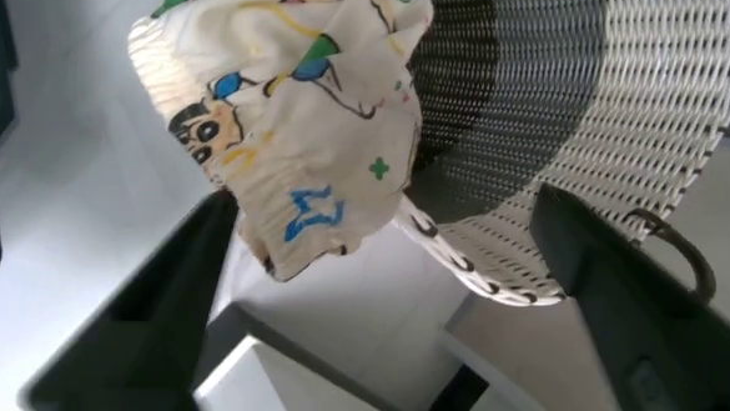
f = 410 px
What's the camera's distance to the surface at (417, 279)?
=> Approx. 938 mm.
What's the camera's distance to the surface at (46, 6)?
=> Approx. 427 mm.
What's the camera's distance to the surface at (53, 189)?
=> Approx. 489 mm.
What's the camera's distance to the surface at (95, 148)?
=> Approx. 500 mm.
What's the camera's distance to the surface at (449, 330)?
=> Approx. 1064 mm.
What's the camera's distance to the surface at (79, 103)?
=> Approx. 473 mm.
